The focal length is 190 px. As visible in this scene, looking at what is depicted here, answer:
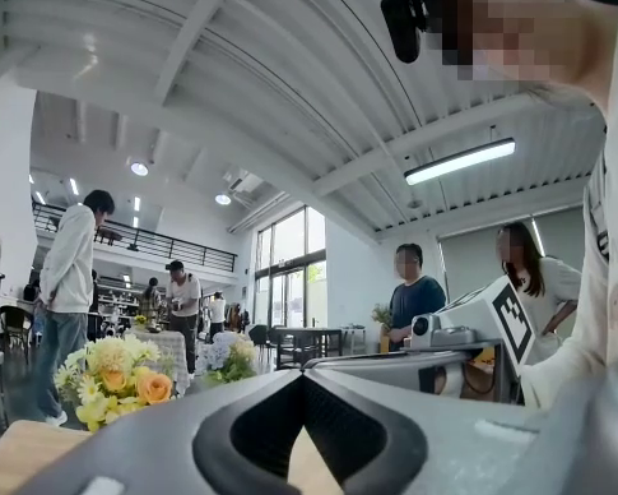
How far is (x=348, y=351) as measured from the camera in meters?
3.010

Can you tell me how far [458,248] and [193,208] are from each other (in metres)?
7.394

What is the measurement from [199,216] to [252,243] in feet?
7.263

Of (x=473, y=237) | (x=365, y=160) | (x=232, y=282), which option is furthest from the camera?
(x=232, y=282)

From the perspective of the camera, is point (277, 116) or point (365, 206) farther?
point (365, 206)

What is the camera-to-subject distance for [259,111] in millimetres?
1565

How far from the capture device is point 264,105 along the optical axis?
1508 millimetres

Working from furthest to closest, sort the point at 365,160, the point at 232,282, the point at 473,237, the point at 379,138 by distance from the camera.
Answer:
the point at 232,282 > the point at 473,237 > the point at 365,160 > the point at 379,138

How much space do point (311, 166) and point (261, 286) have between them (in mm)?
4390

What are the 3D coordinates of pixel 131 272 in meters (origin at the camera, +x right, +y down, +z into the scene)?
(-5.539, 0.614, 4.641)

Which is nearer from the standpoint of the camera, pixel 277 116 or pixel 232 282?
pixel 277 116

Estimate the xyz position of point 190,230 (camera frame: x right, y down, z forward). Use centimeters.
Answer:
(-397.2, -66.7, 585.9)

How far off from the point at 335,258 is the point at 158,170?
625.7 centimetres

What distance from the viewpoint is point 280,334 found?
271.9 centimetres

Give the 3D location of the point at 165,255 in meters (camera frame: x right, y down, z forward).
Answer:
(-4.570, 0.152, 5.221)

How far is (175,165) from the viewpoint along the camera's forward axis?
5.106 m

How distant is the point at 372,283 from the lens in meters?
3.539

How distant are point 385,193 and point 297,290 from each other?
3299 mm

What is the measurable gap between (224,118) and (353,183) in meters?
1.681

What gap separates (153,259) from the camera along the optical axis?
4764 millimetres

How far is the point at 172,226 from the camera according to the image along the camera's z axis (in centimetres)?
547.1

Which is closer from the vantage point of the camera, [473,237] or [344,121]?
[344,121]

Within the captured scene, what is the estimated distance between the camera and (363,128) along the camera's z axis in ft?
5.759
